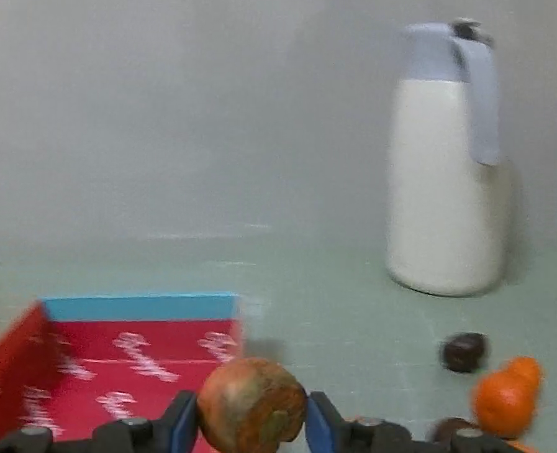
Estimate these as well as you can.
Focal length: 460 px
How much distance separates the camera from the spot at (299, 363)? 34.0 centimetres
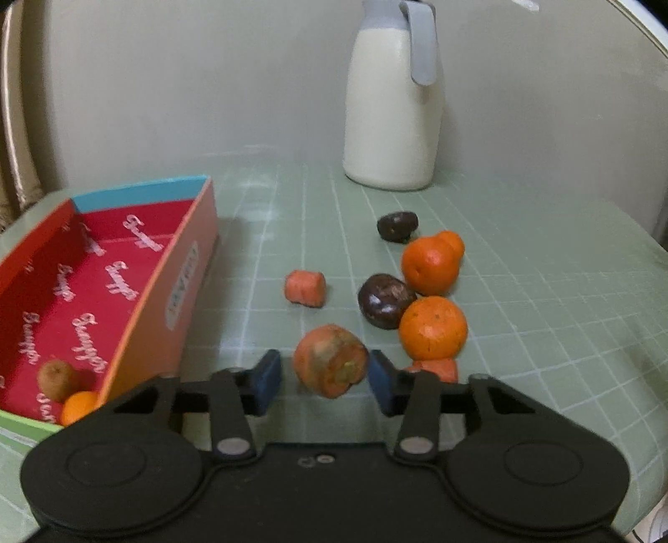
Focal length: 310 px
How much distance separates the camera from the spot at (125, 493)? 3.8 centimetres
